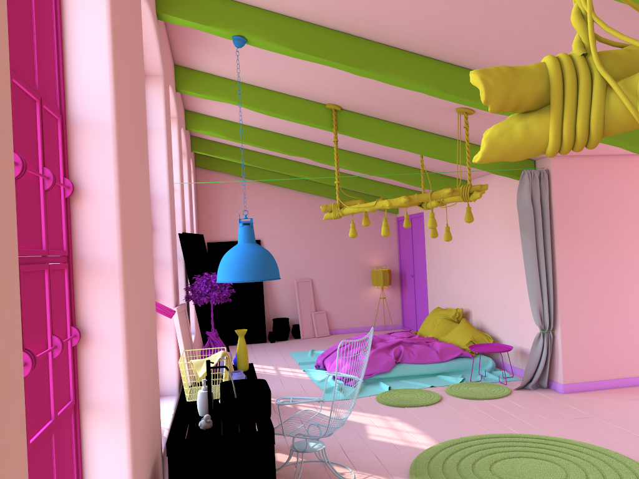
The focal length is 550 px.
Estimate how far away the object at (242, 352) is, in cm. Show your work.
Endpoints: (241, 329), (242, 371)
Actual size: about 39.7 cm
Size in pixels = sqrt((242 - 241)^2 + (371 - 329)^2) = 42 px
Distance from the camera = focal length * actual size / size in pixels = 550 * 39.7 / 42 = 519.9 cm
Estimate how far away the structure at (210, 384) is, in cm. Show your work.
Endpoints: (210, 361), (208, 412)
Actual size: about 35.0 cm
Size in pixels = sqrt((210 - 208)^2 + (412 - 361)^2) = 51 px
Distance from the camera = focal length * actual size / size in pixels = 550 * 35.0 / 51 = 377.5 cm
